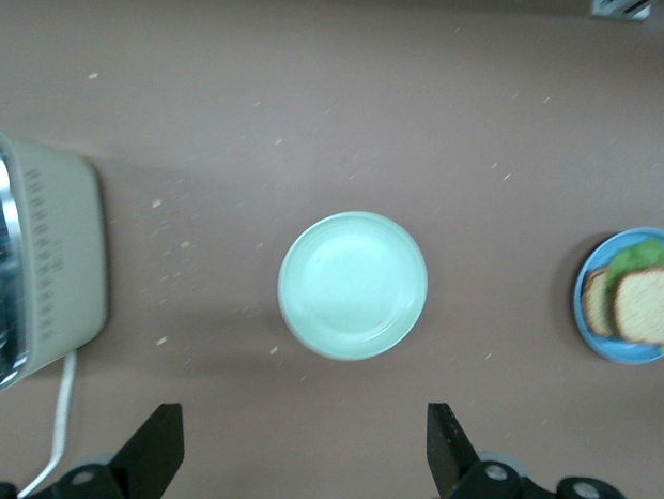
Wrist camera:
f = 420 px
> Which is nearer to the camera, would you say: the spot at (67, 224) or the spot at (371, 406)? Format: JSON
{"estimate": "spot at (67, 224)"}
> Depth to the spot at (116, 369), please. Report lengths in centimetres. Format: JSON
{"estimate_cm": 55.5}
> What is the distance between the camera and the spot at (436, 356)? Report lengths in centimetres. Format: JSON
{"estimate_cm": 59.7}
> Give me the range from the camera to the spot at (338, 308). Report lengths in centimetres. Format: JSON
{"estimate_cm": 57.2}
